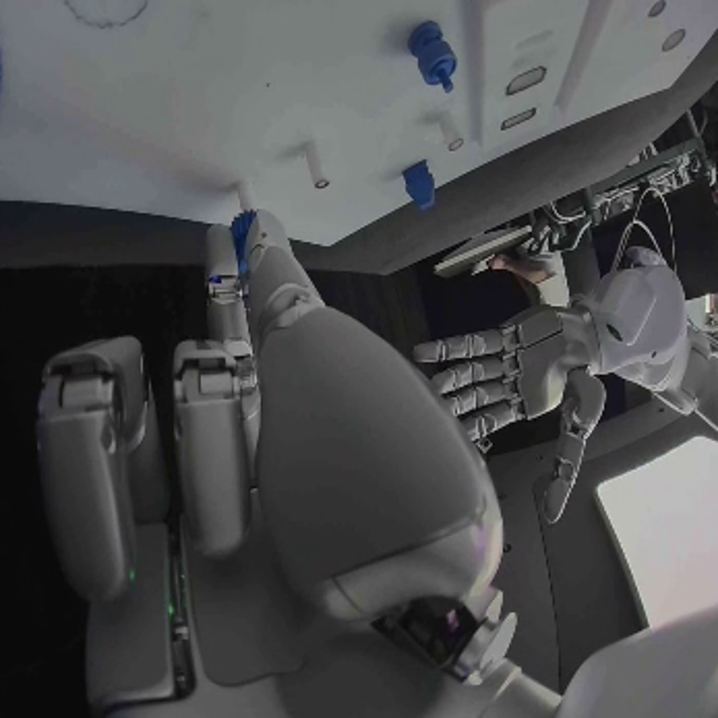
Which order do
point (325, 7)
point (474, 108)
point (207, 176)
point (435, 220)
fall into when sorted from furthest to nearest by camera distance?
point (435, 220)
point (474, 108)
point (207, 176)
point (325, 7)

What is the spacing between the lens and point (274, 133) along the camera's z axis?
101 mm

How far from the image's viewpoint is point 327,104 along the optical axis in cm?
9.7

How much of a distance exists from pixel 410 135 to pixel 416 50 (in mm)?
66

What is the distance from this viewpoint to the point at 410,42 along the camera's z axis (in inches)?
3.00

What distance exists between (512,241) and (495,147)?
1.84 m

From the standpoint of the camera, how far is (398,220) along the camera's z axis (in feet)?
0.99

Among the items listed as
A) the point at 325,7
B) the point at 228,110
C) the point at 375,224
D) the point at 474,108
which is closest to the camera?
the point at 325,7

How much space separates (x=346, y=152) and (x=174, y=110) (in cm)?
9.4

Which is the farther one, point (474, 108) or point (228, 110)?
point (474, 108)

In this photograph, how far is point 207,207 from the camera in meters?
0.13

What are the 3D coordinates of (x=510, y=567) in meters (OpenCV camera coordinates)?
(1.221, 1.346, 1.879)

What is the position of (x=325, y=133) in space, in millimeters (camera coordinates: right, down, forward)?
(-14, -87, 115)

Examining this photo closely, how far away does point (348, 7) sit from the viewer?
2.27 inches

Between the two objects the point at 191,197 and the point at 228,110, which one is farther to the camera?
the point at 191,197

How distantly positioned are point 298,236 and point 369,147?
11.0cm

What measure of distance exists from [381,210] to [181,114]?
0.20 metres

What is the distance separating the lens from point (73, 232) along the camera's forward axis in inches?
3.34

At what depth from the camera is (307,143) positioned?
11.8cm

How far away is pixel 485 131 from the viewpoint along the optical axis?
0.466 feet

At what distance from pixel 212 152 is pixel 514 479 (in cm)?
349.1

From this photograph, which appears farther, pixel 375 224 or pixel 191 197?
pixel 375 224

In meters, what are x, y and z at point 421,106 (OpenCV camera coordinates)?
(0.035, -0.101, 0.117)
